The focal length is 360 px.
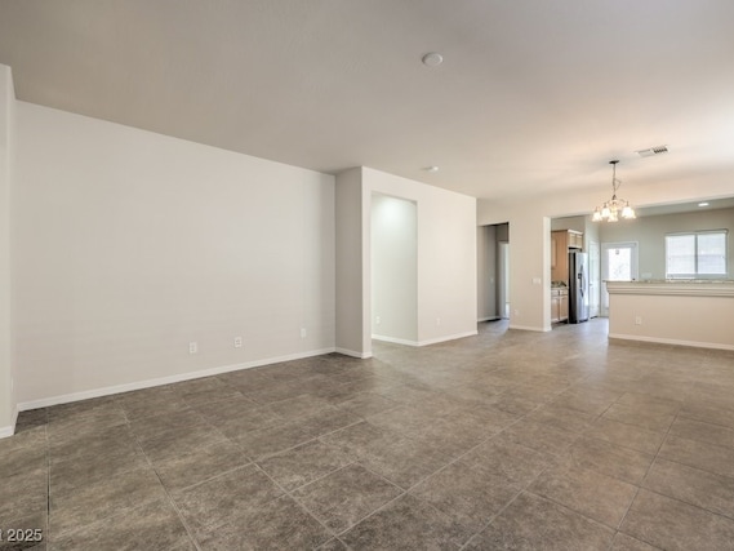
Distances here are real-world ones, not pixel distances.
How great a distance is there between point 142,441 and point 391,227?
4.76m

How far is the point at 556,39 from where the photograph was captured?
234 cm

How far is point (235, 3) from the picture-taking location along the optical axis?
6.97 ft

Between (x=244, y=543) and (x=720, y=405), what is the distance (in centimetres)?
412

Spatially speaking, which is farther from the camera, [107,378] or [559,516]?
[107,378]

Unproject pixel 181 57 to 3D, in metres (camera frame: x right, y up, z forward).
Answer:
(-1.33, 1.57, 2.68)

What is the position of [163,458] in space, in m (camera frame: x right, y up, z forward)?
(-1.37, -1.24, 2.52)

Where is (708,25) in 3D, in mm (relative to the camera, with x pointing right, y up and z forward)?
(2132, 1558, 2169)

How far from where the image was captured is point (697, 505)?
6.08 feet

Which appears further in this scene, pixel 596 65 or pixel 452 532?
pixel 596 65

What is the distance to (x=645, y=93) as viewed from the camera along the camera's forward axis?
3015mm

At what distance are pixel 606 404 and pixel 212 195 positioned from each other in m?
4.85

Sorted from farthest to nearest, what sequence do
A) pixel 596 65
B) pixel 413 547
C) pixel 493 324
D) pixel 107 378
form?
1. pixel 493 324
2. pixel 107 378
3. pixel 596 65
4. pixel 413 547

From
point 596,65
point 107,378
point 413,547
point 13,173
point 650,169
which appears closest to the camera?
point 413,547

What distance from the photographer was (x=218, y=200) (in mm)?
4608

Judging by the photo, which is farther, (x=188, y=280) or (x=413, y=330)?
(x=413, y=330)

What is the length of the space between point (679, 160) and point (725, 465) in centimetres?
420

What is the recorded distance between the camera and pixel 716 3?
199 centimetres

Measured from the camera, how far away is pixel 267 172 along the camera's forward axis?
5060 millimetres

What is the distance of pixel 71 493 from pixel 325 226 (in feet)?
13.7

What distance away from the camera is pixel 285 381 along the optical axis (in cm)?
425

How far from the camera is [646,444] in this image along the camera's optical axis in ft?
8.29

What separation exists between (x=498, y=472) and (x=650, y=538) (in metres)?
0.77
